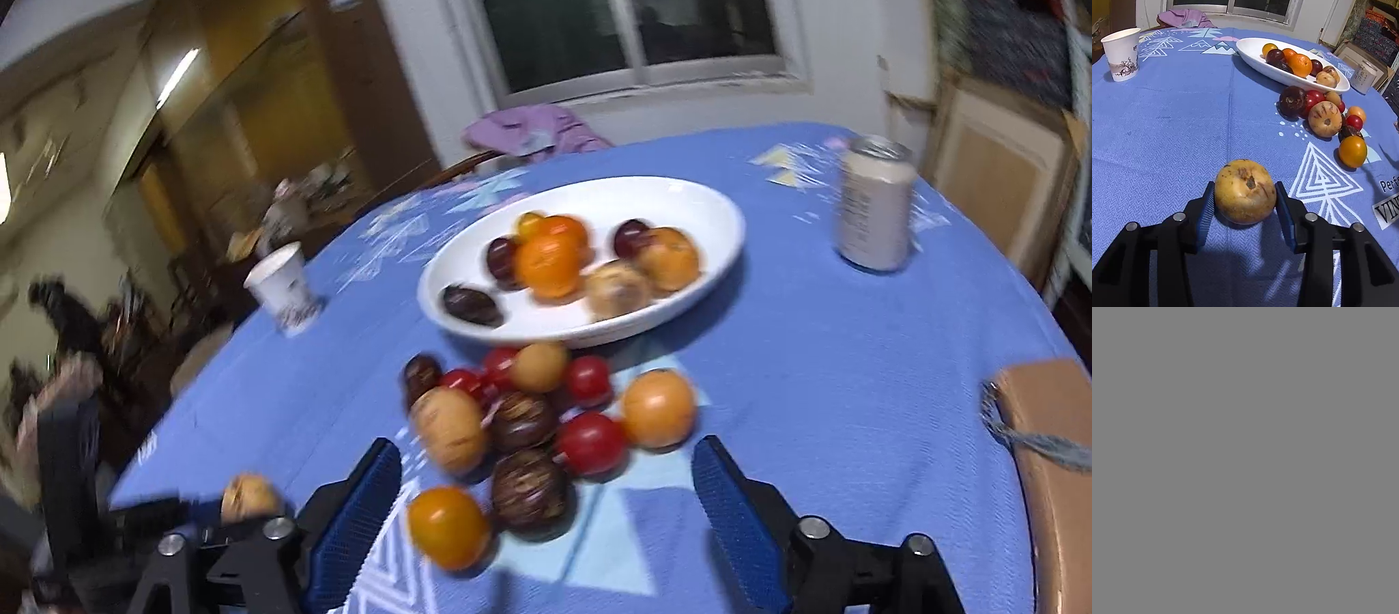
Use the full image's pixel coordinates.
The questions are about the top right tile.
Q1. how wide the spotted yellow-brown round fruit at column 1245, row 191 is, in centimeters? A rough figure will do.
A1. 4cm

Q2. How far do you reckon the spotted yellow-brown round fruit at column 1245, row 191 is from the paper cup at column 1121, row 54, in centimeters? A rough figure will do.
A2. 27cm

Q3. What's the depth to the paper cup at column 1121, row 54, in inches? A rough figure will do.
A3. 7in

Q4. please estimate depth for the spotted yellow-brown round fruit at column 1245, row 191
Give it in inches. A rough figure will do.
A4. 4in

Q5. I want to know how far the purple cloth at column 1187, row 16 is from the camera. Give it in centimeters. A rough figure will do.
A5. 77cm

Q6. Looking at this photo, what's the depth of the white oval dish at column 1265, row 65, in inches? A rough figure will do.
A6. 9in

